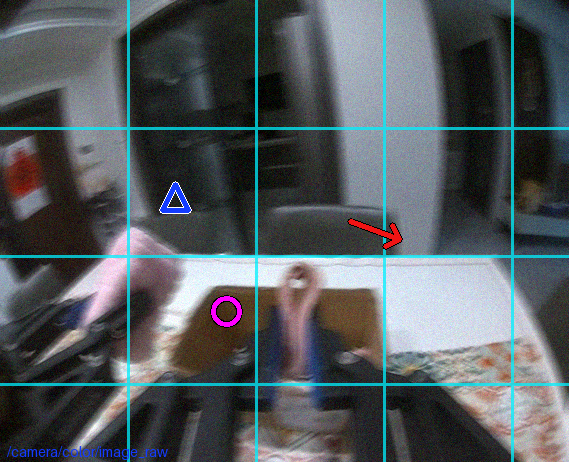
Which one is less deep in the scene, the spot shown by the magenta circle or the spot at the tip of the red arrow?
spot shown by the magenta circle
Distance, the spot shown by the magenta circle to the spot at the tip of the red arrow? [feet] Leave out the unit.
4.3
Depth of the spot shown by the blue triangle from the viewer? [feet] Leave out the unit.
6.0
